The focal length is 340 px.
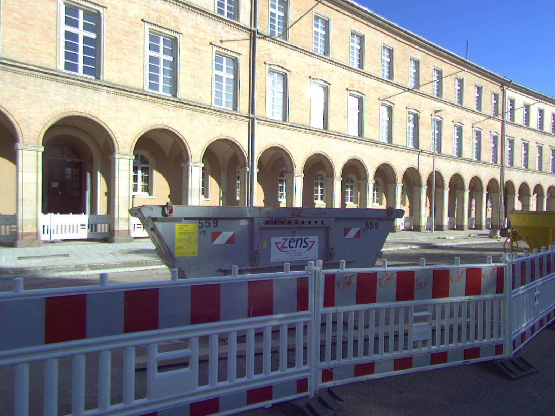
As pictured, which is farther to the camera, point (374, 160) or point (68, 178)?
point (374, 160)

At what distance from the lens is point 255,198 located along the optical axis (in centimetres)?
2137

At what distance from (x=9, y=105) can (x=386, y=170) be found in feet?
70.3

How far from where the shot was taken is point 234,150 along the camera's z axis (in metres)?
17.5

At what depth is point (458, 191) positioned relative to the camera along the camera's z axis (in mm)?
29919

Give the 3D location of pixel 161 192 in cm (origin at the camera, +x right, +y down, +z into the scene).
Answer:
(-603, -78, 1784)

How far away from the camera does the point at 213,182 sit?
1968 centimetres

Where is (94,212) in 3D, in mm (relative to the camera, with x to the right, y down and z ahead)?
(-8544, 199, 15971)

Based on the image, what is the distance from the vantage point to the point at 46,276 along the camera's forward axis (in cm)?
821

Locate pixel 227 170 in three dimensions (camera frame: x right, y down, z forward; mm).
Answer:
(-2930, -2146, 20224)

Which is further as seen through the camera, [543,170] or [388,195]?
[543,170]

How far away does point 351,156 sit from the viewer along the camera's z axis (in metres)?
22.0

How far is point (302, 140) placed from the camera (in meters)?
19.4

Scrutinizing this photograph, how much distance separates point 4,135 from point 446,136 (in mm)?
28911

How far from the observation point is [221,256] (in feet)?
13.1

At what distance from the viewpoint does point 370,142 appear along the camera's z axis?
903 inches

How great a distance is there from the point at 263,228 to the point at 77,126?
14717mm

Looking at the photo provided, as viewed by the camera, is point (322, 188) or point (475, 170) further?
point (475, 170)

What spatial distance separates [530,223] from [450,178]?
2800 centimetres

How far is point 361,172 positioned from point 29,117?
17946mm

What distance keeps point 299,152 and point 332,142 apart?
8.69ft

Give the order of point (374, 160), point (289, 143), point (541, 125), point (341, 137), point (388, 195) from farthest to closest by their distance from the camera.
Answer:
point (541, 125) → point (388, 195) → point (374, 160) → point (341, 137) → point (289, 143)

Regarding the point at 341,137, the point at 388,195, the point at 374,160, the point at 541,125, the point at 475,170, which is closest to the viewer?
the point at 341,137
